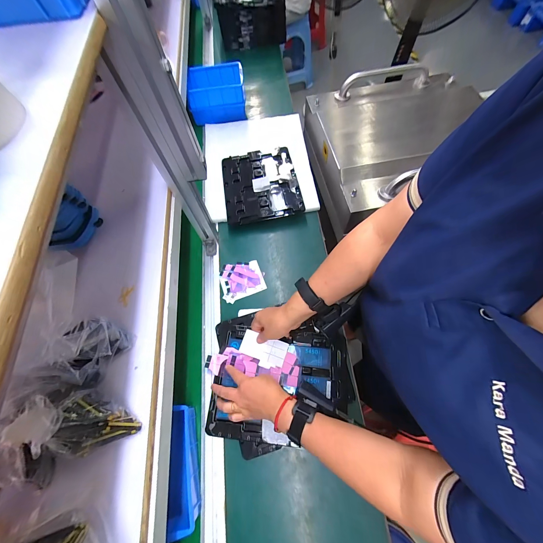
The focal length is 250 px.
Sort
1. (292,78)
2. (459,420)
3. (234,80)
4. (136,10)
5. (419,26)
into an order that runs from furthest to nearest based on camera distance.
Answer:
1. (292,78)
2. (419,26)
3. (234,80)
4. (136,10)
5. (459,420)

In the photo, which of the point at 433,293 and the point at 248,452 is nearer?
the point at 433,293

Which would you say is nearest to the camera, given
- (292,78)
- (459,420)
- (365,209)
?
(459,420)

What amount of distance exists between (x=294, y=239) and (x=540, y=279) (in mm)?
566

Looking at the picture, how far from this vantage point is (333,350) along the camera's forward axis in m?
0.55

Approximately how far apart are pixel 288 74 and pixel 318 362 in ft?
7.79

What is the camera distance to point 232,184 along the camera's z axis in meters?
0.77

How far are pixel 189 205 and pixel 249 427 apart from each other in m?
0.48

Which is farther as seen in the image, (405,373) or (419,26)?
(419,26)

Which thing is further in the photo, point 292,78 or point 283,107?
point 292,78

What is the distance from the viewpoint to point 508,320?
185 millimetres

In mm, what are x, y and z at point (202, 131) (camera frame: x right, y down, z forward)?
(-259, -522, 937)

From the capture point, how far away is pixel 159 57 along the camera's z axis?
1.051 feet

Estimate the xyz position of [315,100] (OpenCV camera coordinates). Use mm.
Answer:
(143, -561, 824)

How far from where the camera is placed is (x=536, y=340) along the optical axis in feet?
0.54

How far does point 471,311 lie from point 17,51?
1.702ft

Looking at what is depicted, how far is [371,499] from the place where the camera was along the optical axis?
0.32 meters

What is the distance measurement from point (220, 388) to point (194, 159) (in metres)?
0.44

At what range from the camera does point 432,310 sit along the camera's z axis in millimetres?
253

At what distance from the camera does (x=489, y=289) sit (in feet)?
0.67

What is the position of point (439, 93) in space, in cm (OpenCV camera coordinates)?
(53.7, -57.3, 80.8)

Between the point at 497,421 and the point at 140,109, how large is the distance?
0.53m

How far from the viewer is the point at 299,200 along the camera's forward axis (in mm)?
700
